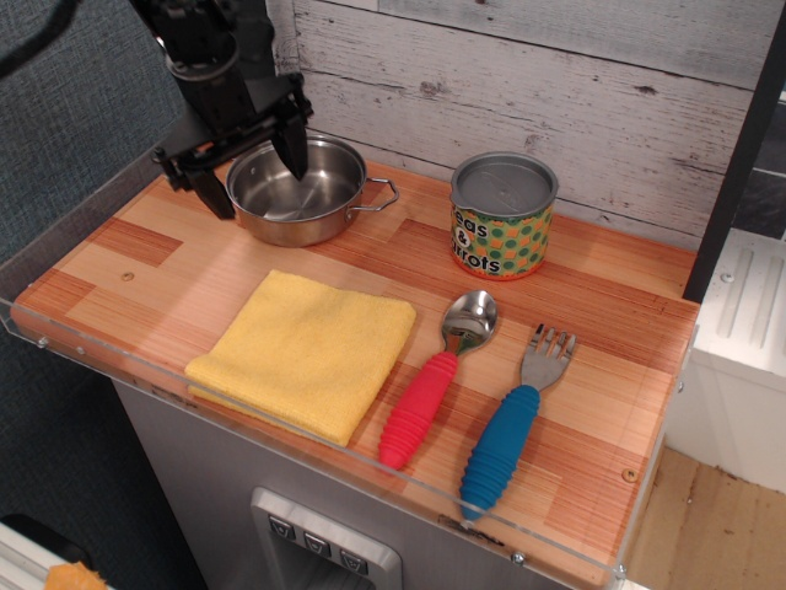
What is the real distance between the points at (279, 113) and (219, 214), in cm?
7.4
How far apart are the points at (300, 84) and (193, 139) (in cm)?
7.3
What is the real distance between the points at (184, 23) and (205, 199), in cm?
11.4
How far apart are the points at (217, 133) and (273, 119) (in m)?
0.04
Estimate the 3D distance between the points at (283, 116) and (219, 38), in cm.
7.4
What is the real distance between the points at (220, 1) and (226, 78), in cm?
4.8
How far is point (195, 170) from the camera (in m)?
0.44
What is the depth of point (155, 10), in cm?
37.8
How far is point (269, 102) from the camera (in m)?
0.45
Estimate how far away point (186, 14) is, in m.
0.38
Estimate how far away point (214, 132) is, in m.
0.44
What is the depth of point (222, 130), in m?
0.44
